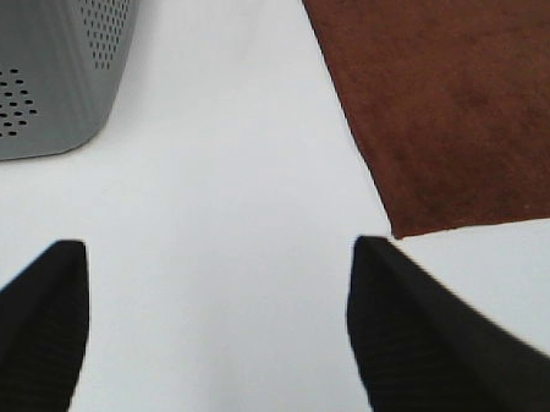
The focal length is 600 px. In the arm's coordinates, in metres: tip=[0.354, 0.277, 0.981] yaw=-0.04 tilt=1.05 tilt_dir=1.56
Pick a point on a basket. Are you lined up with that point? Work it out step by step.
Basket: pixel (32, 6)
Going straight down, the gripper lands: below the picture
Error right in the picture ≈ -0.112 m
Error up in the picture ≈ 0.227 m
Picture right, in the arm's axes = (cos(yaw), sin(yaw)) = (cos(-0.04), sin(-0.04)) = (0.999, -0.040)
Picture up, in the arm's axes = (-sin(yaw), cos(yaw)) = (0.040, 0.999)
Move = error right × picture right + error up × picture up = -0.112 × (0.999, -0.040) + 0.227 × (0.040, 0.999) = (-0.103, 0.231) m
Goal = tip + move = (0.354, 0.277) + (-0.103, 0.231) = (0.251, 0.508) m
Length of the move = √((-0.103)² + 0.231²) = 0.253 m
Lined up (within 0.02 m)? 0.253 ≥ 0.02, so no
